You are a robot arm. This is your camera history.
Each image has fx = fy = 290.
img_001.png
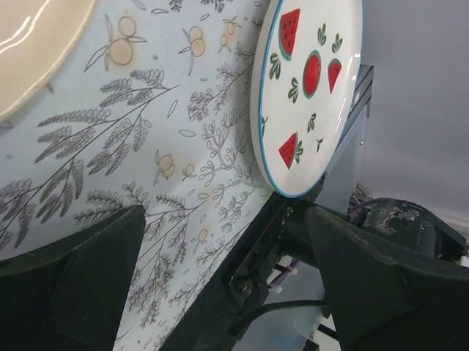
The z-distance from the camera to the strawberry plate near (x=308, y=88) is 0.260 metres.
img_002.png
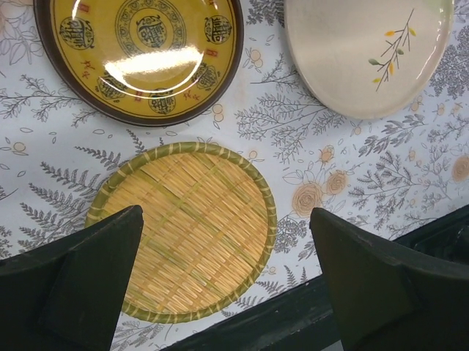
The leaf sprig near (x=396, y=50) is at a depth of 0.309 metres.
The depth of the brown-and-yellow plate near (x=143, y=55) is 0.230 metres.
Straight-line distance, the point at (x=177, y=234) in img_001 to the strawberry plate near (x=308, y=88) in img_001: 0.175 metres.
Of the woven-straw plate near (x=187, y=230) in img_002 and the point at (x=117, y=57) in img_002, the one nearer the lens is the point at (x=117, y=57) in img_002.
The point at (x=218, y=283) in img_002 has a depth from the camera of 0.294 metres.
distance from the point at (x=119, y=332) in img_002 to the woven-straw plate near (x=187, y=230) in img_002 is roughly 0.128 metres
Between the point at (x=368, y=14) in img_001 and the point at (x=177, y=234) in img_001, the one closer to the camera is the point at (x=177, y=234) in img_001.
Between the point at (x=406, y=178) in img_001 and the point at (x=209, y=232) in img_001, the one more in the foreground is the point at (x=209, y=232) in img_001.
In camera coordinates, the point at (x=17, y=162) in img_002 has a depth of 0.222 metres.
